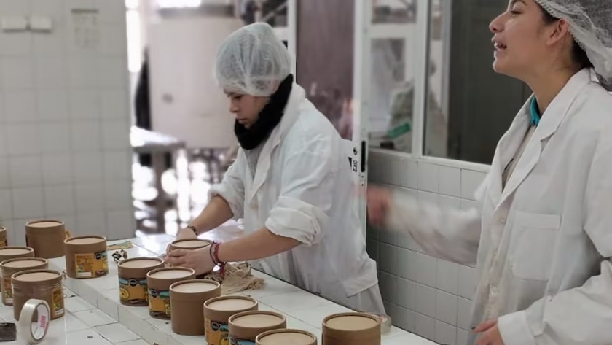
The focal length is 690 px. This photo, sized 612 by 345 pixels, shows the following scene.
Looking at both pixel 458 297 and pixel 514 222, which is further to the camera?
pixel 458 297

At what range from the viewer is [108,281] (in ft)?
6.39

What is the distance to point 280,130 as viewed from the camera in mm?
2123

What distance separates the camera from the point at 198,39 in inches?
245

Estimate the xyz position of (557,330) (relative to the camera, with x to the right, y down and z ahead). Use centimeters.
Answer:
(52, 32, 143)

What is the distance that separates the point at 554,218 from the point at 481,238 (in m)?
0.25

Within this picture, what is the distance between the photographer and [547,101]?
63.5 inches

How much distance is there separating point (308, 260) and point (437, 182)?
1209mm

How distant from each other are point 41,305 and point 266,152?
84 cm

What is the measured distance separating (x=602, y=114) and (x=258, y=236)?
0.94 metres

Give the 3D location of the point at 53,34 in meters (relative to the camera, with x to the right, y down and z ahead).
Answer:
(-1.16, -0.63, 3.18)

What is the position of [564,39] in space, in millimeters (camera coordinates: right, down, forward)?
(579, -299, 1554)

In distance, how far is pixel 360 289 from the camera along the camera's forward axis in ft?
7.10

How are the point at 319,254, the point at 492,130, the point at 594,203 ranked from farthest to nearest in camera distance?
the point at 492,130 → the point at 319,254 → the point at 594,203

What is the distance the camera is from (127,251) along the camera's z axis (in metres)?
2.25

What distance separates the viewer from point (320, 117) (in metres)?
2.15

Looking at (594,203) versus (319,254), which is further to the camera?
(319,254)

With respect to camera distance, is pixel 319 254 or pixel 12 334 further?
pixel 319 254

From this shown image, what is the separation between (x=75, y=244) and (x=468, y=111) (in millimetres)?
2394

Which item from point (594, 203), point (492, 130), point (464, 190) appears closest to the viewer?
point (594, 203)

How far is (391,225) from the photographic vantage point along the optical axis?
198 centimetres

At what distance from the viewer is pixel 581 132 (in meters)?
1.48

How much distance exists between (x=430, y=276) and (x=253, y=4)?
269 cm
